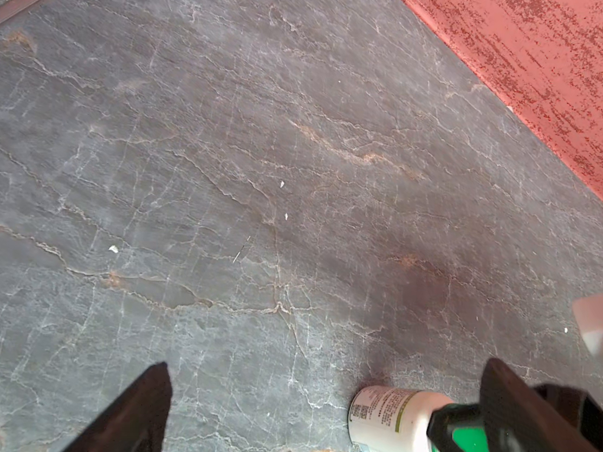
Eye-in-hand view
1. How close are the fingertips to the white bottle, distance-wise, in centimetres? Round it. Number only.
21
